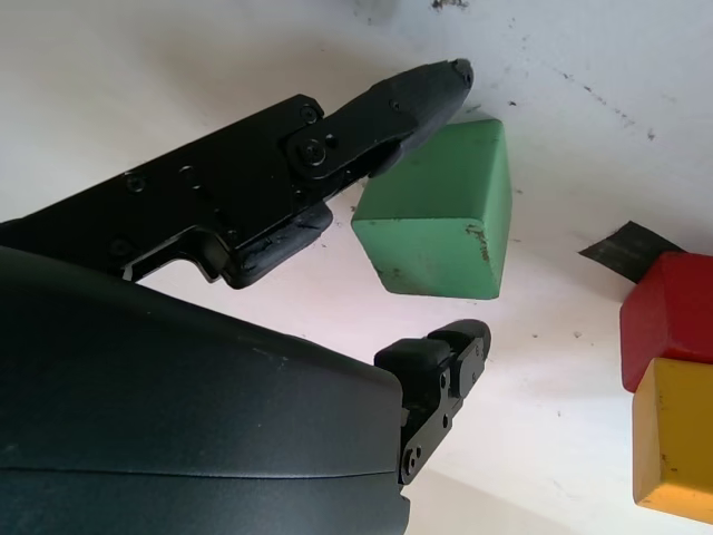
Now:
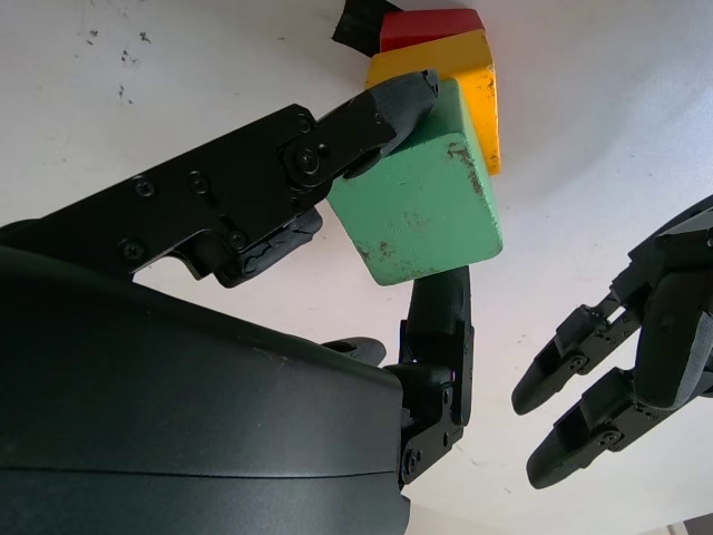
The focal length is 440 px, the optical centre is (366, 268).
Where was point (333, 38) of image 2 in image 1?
[581, 252]
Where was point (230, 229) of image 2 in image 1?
on the gripper
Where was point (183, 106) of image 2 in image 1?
hidden
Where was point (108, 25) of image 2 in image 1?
hidden
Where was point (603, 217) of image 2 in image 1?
out of view
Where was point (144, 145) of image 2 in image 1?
[326, 274]
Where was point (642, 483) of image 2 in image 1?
out of view
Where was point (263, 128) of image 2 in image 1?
on the gripper
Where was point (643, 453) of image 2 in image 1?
out of view
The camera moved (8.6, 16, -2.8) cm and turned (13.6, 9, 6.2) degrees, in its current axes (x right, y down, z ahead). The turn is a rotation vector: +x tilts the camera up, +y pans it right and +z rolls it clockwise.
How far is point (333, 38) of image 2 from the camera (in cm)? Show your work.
In image 1: (581, 252)
Lens distortion: small
Corrected for the turn = (581, 252) rotated by (-13.6, -9, -6.2) degrees = (506, 337)
Parallax in y = 337 - 38 = 299 px
Pixels from centre = 337 - 268 = 69 px
Depth = (focal length * move down - pixels from centre * move ahead) / parallax = (440 * 16 - 69 * (-2.8)) / 299 = (7040 - (-193.2)) / 299 = 7233.2 / 299 = 24.2 cm
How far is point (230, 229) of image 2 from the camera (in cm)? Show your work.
In image 1: it moves with the camera, so can't triangulate
Estimated depth ≈ 8.3 cm
